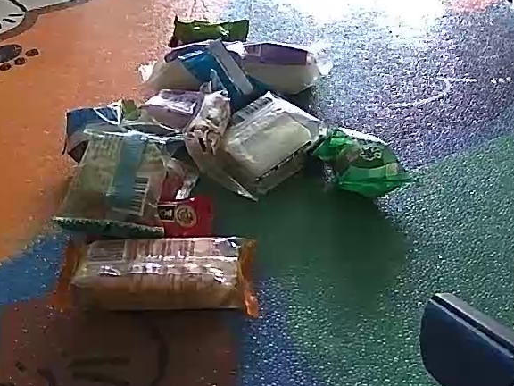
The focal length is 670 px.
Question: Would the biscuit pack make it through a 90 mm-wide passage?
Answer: yes

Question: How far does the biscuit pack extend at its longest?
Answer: 101 mm

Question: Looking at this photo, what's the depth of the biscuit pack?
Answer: 327 mm

